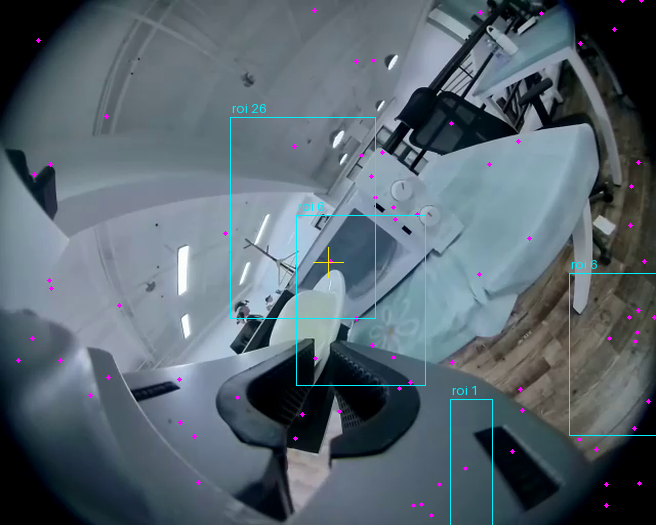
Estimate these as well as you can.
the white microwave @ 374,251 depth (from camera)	37.5cm
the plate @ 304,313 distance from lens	13.6cm
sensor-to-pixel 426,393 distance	4.2cm
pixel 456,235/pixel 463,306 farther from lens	Pixel 456,235
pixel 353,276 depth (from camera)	41.6cm
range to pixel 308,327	12.9cm
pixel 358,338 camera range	40.5cm
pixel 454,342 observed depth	22.1cm
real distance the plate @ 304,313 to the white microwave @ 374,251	28.6cm
